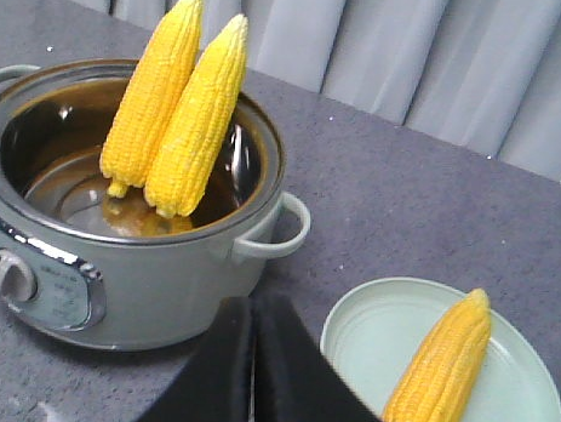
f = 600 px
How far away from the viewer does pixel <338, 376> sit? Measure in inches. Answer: 3.5
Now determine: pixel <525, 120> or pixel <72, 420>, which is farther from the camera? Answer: pixel <525, 120>
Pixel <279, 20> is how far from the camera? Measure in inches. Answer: 31.4
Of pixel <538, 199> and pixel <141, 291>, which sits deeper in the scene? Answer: pixel <538, 199>
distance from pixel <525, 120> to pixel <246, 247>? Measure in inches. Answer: 20.2
